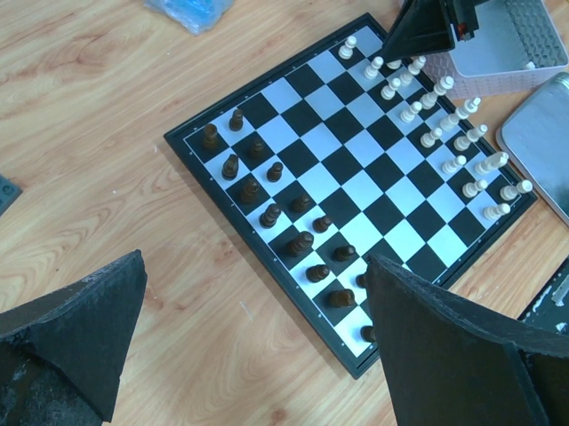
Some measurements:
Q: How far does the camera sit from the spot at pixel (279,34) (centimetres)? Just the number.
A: 49.4
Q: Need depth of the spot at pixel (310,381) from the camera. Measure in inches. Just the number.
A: 15.2
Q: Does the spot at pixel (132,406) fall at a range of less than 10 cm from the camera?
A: no
